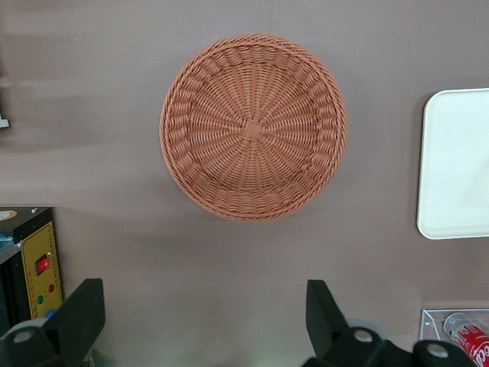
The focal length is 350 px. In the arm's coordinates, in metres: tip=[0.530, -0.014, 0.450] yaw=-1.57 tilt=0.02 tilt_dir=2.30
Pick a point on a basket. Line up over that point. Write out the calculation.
Basket: pixel (253, 126)
Spot straight below the gripper: (229, 158)
Gap right in the image: about 0.042 m
Gap up in the image: about 0.055 m
Image right, in the arm's axes = (cos(yaw), sin(yaw)) = (cos(-1.57), sin(-1.57)) = (0.001, -1.000)
Image up, in the arm's axes = (-sin(yaw), cos(yaw)) = (1.000, 0.001)
Move = gap right * image right + gap up * image up = 0.042 * (0.001, -1.000) + 0.055 * (1.000, 0.001) = (0.055, -0.042) m
New position = tip + move = (0.530, -0.014) + (0.055, -0.042) = (0.585, -0.056) m
Distance to move = sqrt(0.055^2 + (-0.042)^2) = 0.069 m
Already lined up (within 0.02 m)? 0.069 >= 0.02, so no
